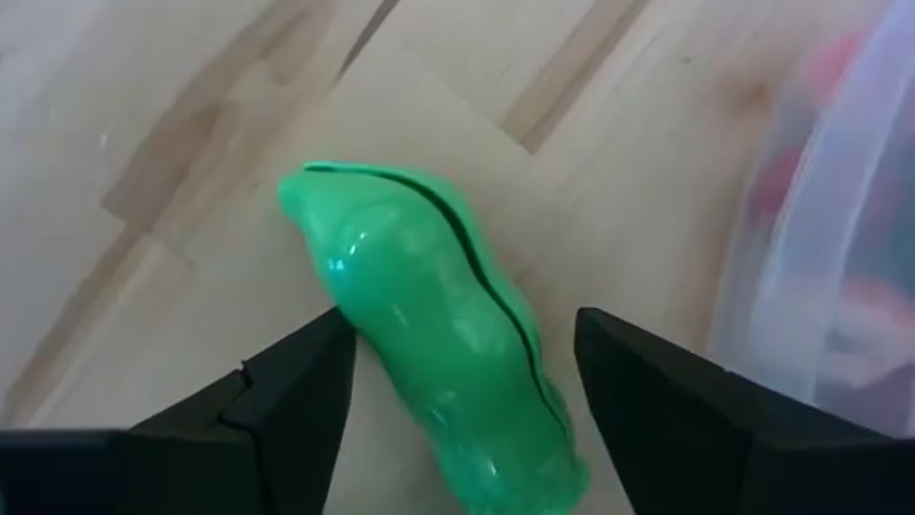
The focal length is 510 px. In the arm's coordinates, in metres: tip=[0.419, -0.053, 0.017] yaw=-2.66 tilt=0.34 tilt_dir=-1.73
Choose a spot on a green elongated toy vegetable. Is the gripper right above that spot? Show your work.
Green elongated toy vegetable: pixel (425, 296)
Spot straight below the gripper: (468, 327)
Offset right in the image: about -0.010 m
Offset up in the image: about 0.009 m
Image right, in the arm's axes = (cos(yaw), sin(yaw)) = (cos(-2.66), sin(-2.66)) = (-0.886, -0.463)
Image up, in the arm's axes = (-sin(yaw), cos(yaw)) = (0.463, -0.886)
Move = offset right * image right + offset up * image up = -0.010 * (-0.886, -0.463) + 0.009 * (0.463, -0.886) = (0.013, -0.003) m
Goal = tip + move = (0.419, -0.053) + (0.013, -0.003) = (0.432, -0.056) m
Distance to move = sqrt(0.013^2 + (-0.003)^2) = 0.013 m
Lined up (within 0.02 m)? 0.013 < 0.02, so yes
